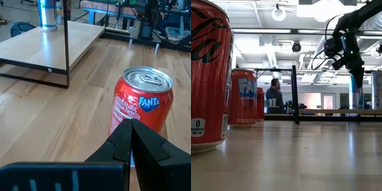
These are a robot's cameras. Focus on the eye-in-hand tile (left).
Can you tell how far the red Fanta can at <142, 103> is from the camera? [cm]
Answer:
about 16 cm
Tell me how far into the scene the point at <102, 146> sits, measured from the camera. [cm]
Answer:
about 7 cm
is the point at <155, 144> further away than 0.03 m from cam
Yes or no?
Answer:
yes
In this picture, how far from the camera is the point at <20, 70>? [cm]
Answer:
about 43 cm
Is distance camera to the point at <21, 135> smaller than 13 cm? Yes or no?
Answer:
no
